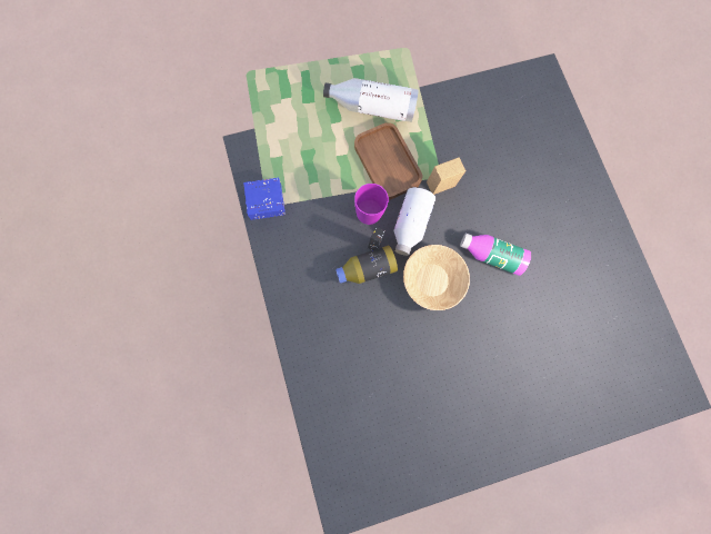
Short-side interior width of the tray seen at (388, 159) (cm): 9.0 centimetres
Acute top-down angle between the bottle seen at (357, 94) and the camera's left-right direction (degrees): 10 degrees
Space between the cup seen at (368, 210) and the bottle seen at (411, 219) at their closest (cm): 3.2 centimetres
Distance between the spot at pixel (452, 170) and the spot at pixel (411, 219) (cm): 12.9 centimetres
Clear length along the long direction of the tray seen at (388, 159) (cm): 14.8 centimetres
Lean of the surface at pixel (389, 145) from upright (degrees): 90 degrees
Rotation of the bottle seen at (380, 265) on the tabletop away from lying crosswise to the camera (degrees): 19 degrees
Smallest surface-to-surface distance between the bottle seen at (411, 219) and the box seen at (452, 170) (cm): 2.2 centimetres
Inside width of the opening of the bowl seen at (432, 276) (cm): 13.0 centimetres
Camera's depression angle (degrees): 79 degrees
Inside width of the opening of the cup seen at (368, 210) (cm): 6.3 centimetres
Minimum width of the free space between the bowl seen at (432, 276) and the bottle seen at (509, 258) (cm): 2.4 centimetres
